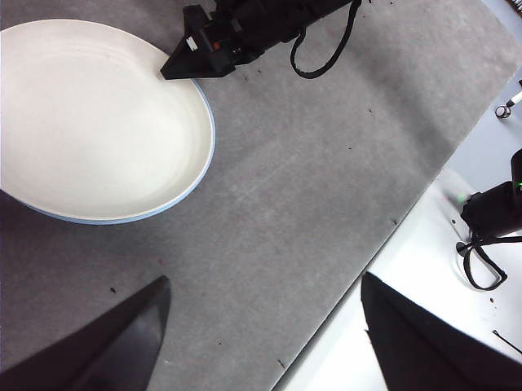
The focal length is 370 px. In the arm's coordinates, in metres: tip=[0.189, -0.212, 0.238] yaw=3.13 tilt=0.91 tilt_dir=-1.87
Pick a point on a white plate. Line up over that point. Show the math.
White plate: pixel (90, 122)
Where the gripper would land: (176, 352)
Error right in the image ≈ -0.102 m
Error up in the image ≈ 0.186 m
Image right, in the arm's axes = (cos(yaw), sin(yaw)) = (cos(3.13), sin(3.13)) = (-1.000, 0.012)
Image up, in the arm's axes = (-sin(yaw), cos(yaw)) = (-0.012, -1.000)
Move = error right × image right + error up × image up = -0.102 × (-1.000, 0.012) + 0.186 × (-0.012, -1.000) = (0.100, -0.187) m
Target = tip + move = (0.189, -0.212) + (0.100, -0.187) = (0.289, -0.399) m
Distance to move = √(0.100² + (-0.187)²) = 0.212 m
Lined up to begin with (within 0.02 m)? 0.212 ≥ 0.02, so no
